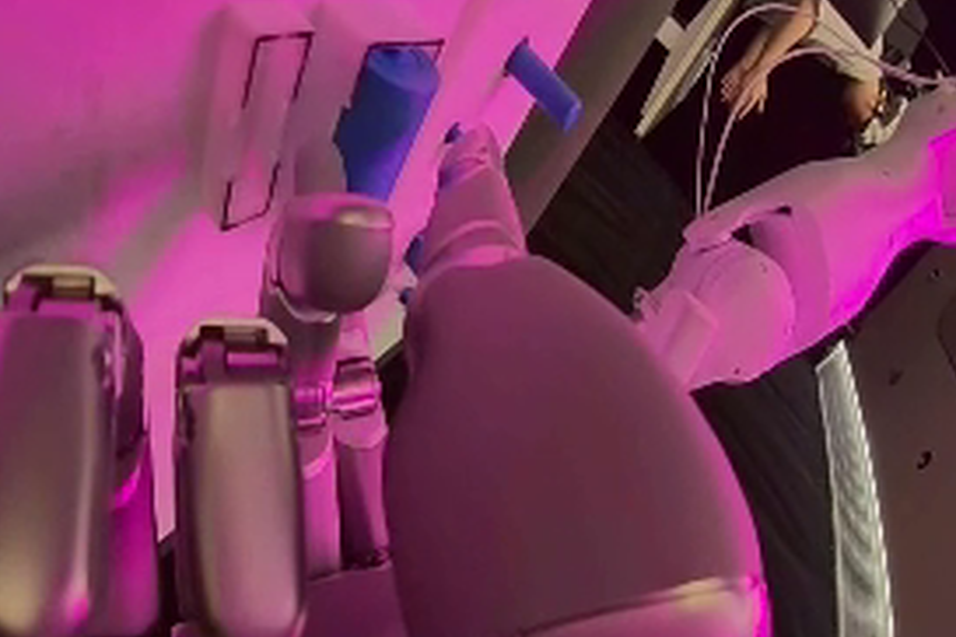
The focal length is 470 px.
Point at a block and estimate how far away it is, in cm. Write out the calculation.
Pixel: (390, 106)
Opposite edges: (353, 100), (417, 127)
Size in pixels = sqrt((417 - 353)^2 + (127 - 100)^2) = 69 px
Real size: about 2.1 cm
Depth = focal length * real size / size in pixels = 470 * 2.1 / 69 = 14.3 cm
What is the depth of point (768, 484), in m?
1.440
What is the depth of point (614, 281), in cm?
158.7
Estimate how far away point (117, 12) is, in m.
0.080
